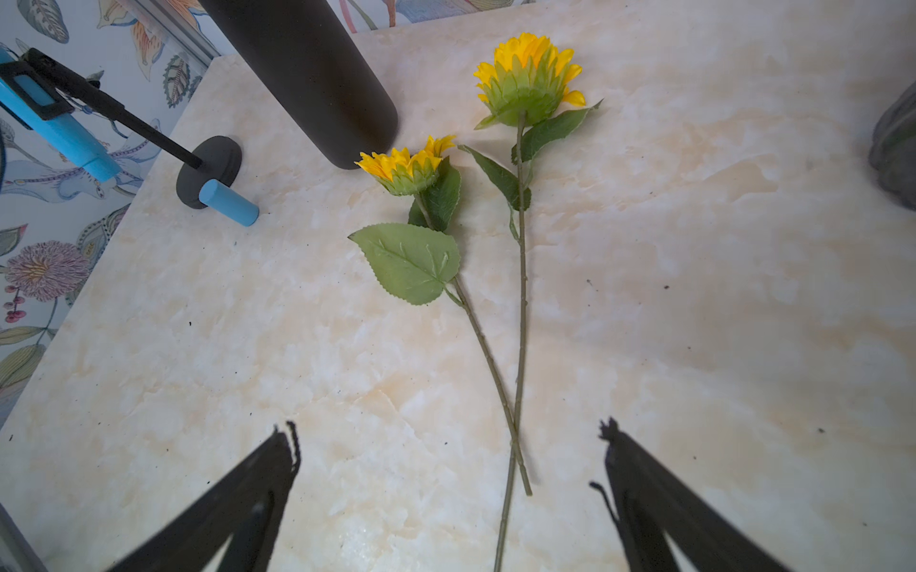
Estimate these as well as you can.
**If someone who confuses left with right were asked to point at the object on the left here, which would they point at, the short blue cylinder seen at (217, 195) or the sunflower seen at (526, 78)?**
the sunflower

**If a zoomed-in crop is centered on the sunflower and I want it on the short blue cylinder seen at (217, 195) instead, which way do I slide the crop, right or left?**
left

